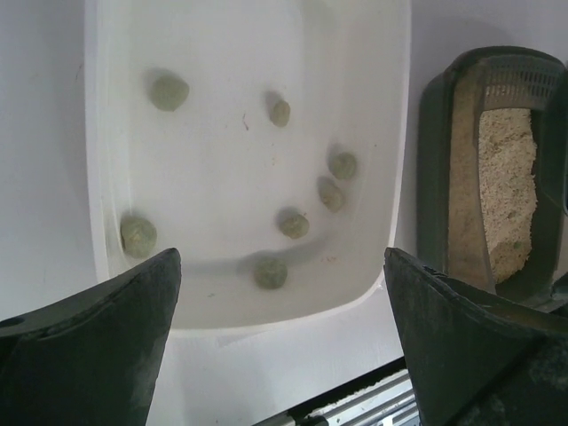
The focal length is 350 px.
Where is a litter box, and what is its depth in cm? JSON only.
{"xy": [206, 169], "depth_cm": 34.2}
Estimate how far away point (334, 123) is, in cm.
39.8
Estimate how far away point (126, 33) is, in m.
0.296
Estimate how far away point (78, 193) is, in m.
0.298
